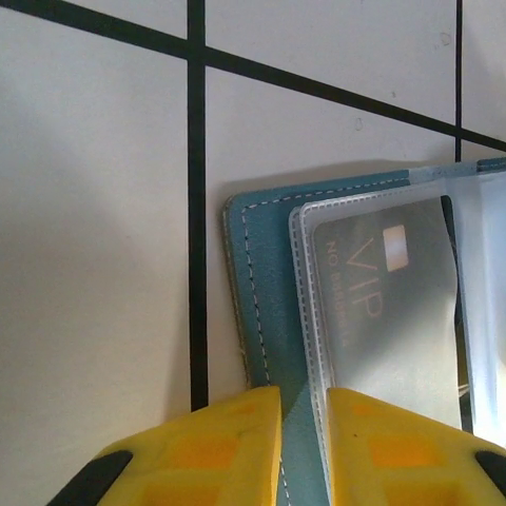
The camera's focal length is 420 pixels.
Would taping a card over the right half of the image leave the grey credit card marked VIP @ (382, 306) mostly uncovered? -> No
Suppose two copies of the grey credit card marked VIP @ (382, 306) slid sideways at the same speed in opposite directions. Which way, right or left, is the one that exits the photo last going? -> Left
